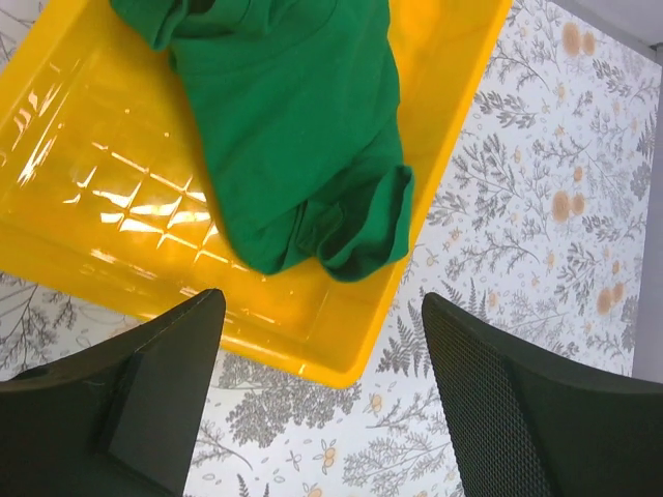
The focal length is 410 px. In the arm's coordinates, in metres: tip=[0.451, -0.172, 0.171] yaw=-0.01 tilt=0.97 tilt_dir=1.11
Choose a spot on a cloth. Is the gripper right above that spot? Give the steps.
Cloth: at (291, 80)
Where the gripper would land: (202, 271)
Offset right in the picture ≈ 0.032 m
Offset up in the picture ≈ 0.113 m
Picture right, in the arm's axes = (cos(yaw), sin(yaw)) = (cos(-0.01), sin(-0.01)) = (1.000, -0.010)
Picture up, in the arm's axes = (-sin(yaw), cos(yaw)) = (0.010, 1.000)
Move = offset right × picture right + offset up × picture up = 0.032 × (1.000, -0.010) + 0.113 × (0.010, 1.000) = (0.033, 0.113) m
New position = tip + move = (0.451, -0.172) + (0.033, 0.113) = (0.484, -0.059) m
Length of the move = √(0.033² + 0.113²) = 0.118 m
Lined up (within 0.02 m)? 0.118 ≥ 0.02, so no
